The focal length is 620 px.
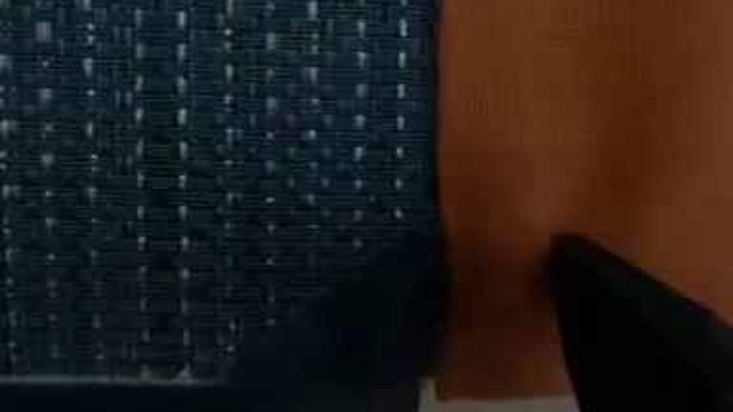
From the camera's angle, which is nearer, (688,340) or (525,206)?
(688,340)

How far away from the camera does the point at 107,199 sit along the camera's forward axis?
0.336 ft

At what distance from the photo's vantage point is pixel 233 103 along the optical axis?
3.90 inches

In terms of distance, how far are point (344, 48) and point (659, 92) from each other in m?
0.053

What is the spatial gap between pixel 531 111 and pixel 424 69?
19mm

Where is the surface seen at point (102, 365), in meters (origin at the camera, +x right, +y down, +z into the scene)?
(-0.043, 0.026, 0.109)

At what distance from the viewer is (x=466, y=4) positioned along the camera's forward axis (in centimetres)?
9.4

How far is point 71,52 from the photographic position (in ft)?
0.319

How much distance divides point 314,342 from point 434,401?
0.048 metres

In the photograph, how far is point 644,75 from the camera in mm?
98

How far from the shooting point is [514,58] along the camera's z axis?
0.317 feet

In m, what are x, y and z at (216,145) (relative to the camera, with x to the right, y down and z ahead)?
(-0.023, -0.010, 0.101)

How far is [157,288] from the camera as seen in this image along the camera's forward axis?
0.106 m

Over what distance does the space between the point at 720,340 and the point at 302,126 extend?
6.6 centimetres

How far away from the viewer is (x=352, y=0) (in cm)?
9.5

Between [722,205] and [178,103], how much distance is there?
0.093 metres

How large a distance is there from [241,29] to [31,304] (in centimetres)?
5.6

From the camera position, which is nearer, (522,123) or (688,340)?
(688,340)

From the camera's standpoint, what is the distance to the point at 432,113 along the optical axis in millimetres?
98

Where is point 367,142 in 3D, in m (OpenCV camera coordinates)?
(0.000, -0.010, 0.099)
